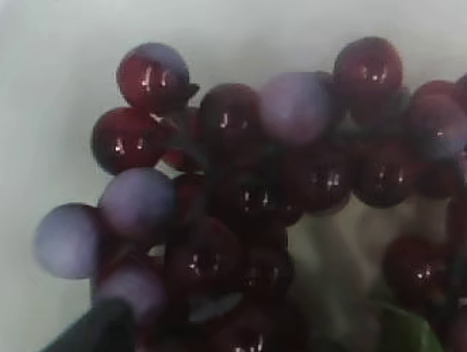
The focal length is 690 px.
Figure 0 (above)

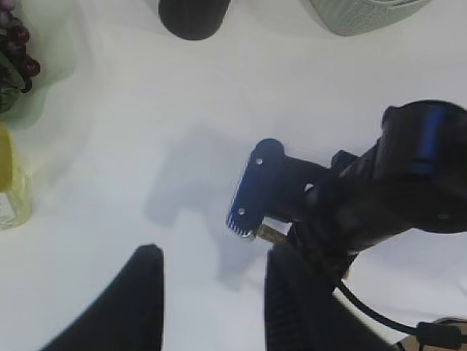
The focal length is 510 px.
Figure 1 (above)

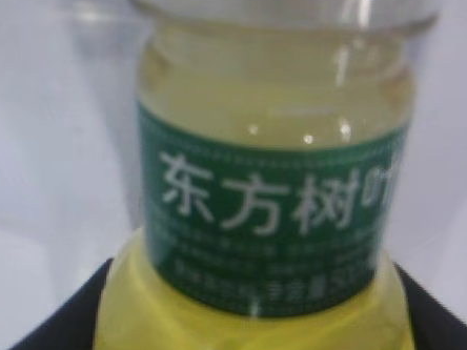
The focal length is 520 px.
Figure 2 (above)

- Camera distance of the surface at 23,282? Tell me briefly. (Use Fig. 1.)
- Roughly 478mm.
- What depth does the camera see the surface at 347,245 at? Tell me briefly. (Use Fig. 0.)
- Looks like 213mm.
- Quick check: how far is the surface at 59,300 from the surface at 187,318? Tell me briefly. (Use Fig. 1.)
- ~123mm
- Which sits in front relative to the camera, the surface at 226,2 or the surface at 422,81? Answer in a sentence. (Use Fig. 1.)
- The surface at 226,2 sits closer.
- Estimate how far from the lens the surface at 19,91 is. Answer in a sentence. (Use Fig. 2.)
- I'd estimate 112mm.
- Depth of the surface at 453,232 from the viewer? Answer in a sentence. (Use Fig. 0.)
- It's 191mm away.
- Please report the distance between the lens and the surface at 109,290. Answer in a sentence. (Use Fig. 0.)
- I'd say 165mm.
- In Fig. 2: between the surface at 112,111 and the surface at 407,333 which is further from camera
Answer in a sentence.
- The surface at 112,111 is the more distant one.
